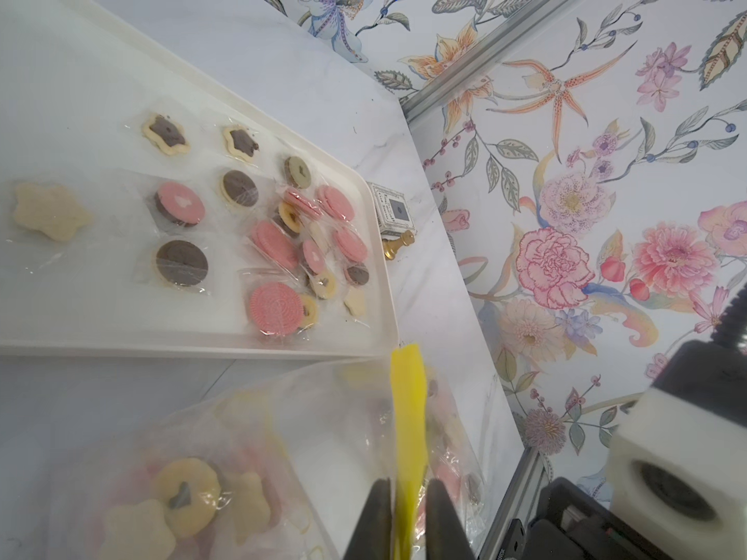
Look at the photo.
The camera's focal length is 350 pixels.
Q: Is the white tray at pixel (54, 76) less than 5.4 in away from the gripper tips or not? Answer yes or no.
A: no
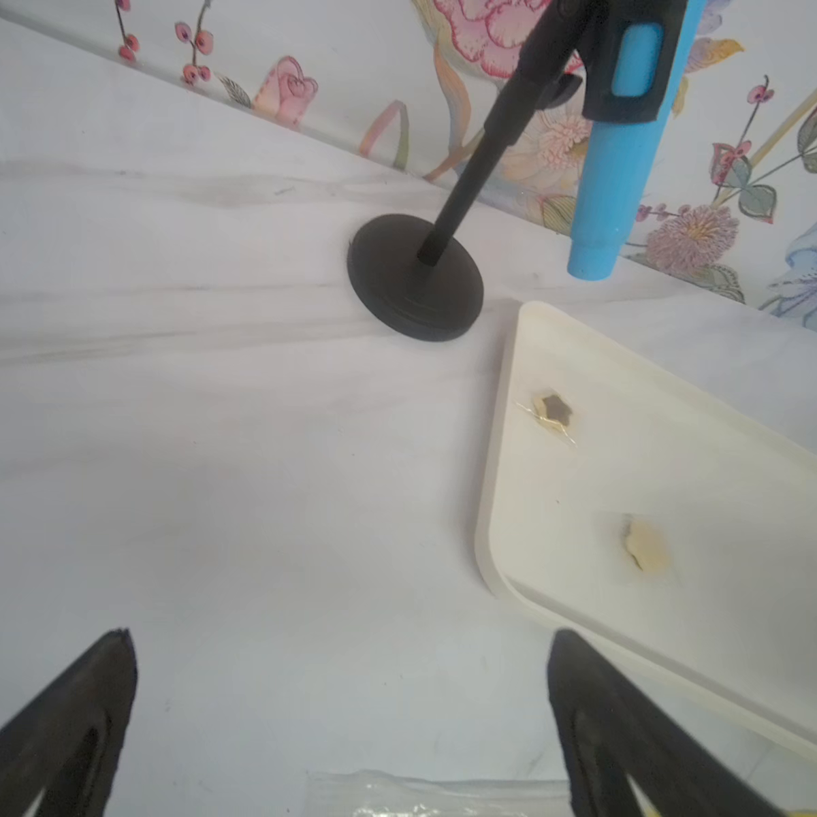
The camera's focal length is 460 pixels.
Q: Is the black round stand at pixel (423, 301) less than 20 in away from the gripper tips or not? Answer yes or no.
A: yes
